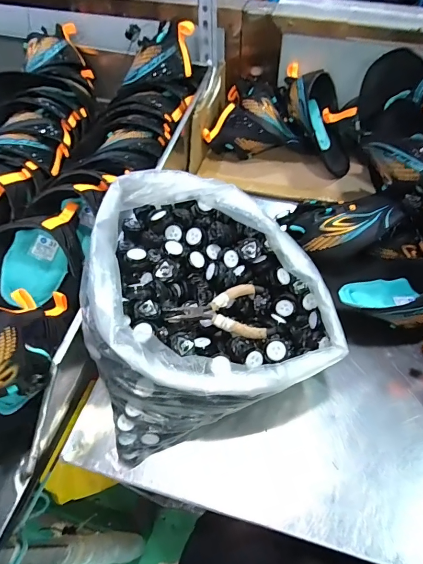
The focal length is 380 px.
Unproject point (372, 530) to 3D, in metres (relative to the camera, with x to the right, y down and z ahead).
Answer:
(0.172, 0.265, 0.378)

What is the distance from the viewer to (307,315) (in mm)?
442

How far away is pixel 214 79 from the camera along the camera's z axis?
0.71 m

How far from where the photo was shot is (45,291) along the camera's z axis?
0.52 m

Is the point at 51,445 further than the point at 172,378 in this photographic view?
Yes

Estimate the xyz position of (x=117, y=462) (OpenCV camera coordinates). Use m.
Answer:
(-0.108, 0.208, 0.424)

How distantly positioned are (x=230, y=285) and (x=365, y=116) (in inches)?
16.89

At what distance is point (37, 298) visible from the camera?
50.9 centimetres

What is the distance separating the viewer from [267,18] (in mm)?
679

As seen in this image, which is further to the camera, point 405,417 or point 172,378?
point 405,417

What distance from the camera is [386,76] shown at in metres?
0.63

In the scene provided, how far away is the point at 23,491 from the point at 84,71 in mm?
741

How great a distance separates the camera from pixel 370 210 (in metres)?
0.51

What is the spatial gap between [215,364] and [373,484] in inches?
9.29

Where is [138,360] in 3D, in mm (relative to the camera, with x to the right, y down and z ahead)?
(-66, 72, 341)

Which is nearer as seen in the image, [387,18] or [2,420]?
[2,420]

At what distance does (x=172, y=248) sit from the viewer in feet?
1.44

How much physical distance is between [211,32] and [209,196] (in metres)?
0.38

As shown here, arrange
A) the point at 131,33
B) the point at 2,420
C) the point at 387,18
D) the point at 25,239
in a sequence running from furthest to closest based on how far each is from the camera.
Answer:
the point at 131,33 → the point at 387,18 → the point at 25,239 → the point at 2,420

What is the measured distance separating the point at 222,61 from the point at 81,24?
0.923 feet

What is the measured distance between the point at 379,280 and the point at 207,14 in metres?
0.52

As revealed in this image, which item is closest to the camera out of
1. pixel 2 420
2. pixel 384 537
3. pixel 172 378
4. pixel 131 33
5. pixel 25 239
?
pixel 172 378

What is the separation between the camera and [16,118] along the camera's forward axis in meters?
0.64
